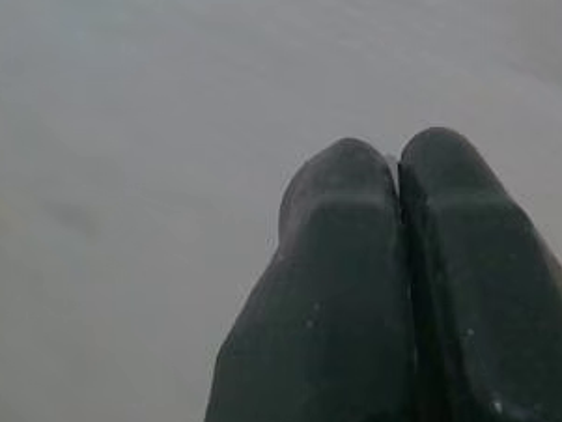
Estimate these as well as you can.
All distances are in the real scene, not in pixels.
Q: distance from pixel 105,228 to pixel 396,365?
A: 28.1 centimeters.
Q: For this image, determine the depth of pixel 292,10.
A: 22.2 centimeters.
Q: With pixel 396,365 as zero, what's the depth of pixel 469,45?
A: 13.7 centimeters.
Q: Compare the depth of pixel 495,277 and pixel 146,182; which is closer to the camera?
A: Pixel 495,277.
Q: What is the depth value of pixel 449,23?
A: 19.8 centimeters.
